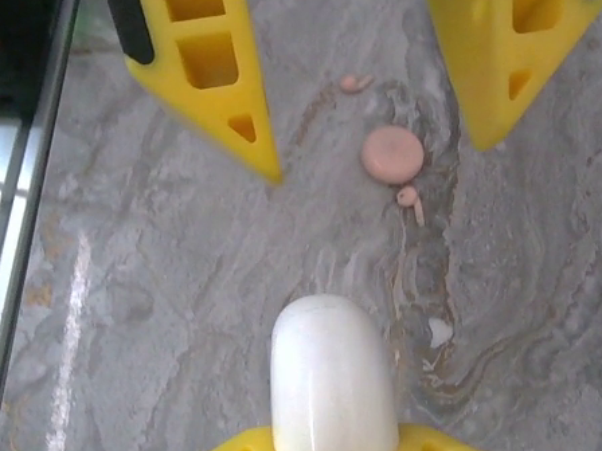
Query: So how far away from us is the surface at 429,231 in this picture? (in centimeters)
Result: Roughly 40.8 centimeters from the viewpoint.
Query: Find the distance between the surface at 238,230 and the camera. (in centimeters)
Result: That's 39.6 centimeters.
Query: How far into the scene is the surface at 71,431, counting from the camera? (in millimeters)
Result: That's 330 millimeters.
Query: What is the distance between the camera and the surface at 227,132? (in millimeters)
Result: The depth is 111 millimeters.
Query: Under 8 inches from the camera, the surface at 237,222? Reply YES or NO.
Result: NO
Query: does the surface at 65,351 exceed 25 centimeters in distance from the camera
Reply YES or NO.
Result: YES
